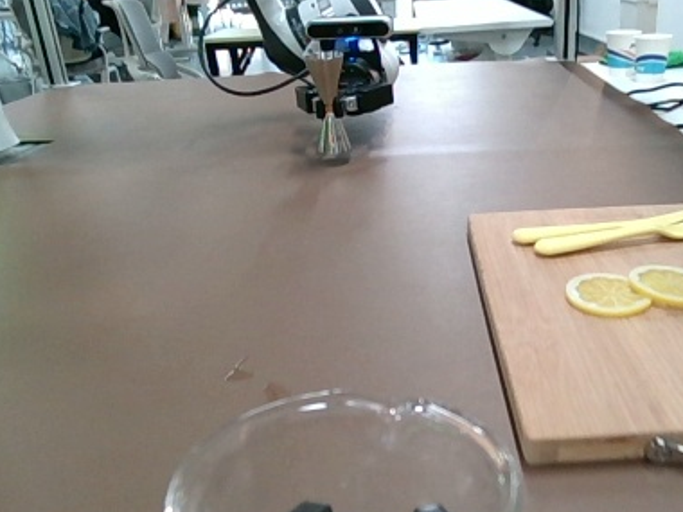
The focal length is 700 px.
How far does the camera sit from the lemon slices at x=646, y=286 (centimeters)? 45.1
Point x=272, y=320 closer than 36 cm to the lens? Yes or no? No.
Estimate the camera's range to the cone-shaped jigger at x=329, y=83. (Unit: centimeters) 83.5
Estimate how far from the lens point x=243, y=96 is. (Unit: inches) 54.7
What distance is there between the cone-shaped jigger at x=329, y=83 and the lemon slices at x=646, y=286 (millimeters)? 496
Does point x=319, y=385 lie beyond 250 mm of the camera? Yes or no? Yes.
